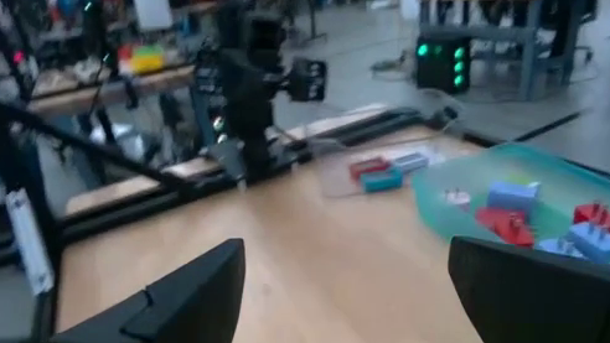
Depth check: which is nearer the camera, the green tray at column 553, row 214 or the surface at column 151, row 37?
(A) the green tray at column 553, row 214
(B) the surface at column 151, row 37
A
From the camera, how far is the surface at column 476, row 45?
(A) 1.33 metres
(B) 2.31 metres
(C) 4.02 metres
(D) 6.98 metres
C
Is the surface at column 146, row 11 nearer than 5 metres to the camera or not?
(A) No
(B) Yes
B
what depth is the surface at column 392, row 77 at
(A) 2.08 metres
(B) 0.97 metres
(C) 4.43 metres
C
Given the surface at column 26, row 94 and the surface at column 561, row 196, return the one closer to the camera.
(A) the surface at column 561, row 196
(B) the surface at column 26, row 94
A
